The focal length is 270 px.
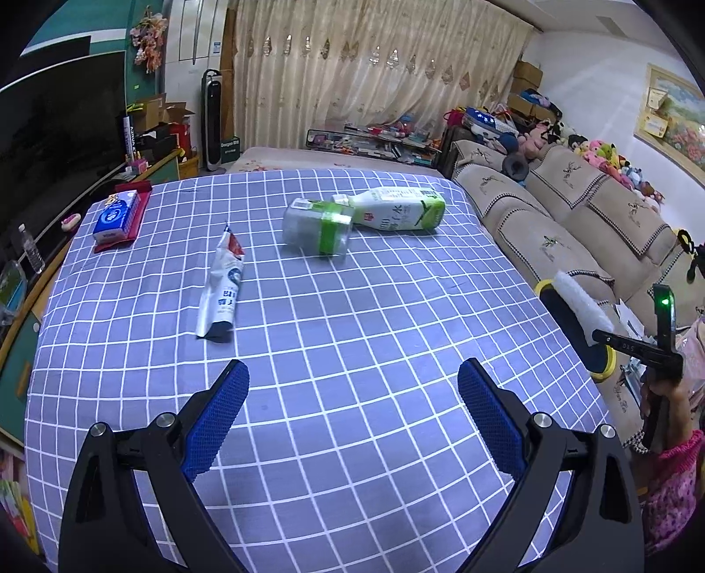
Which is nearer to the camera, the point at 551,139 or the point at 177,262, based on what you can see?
the point at 177,262

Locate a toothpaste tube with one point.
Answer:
(223, 289)

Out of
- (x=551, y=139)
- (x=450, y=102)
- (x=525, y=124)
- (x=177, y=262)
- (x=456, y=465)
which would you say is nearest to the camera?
(x=456, y=465)

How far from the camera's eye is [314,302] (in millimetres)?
241

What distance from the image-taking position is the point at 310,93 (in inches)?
82.74

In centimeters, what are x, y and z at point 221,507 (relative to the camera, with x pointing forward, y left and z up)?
(11.1, 7.9, -13.2)

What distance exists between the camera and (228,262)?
224 mm

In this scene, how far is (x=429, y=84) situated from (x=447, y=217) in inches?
102.93

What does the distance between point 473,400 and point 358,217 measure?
265 millimetres

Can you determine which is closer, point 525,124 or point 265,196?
point 265,196

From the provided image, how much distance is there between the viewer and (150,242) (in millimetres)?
258

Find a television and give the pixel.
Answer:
[53, 146]

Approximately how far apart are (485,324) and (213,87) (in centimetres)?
233.6

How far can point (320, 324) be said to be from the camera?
0.737 ft

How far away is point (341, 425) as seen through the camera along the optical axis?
168mm

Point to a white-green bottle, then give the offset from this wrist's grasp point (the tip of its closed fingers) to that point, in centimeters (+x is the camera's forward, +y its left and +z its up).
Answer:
(397,214), offset (19.1, -5.7, 12.9)

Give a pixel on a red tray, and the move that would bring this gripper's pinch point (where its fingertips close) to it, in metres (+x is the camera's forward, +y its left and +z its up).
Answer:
(139, 215), offset (0.144, 0.287, 0.137)

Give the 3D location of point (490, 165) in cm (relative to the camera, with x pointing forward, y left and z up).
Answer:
(178.2, -110.8, 99.0)

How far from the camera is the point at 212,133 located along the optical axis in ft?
5.79

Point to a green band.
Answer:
(328, 229)

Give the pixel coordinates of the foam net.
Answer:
(580,302)

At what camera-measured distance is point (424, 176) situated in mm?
459

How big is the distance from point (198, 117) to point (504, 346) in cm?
247.7
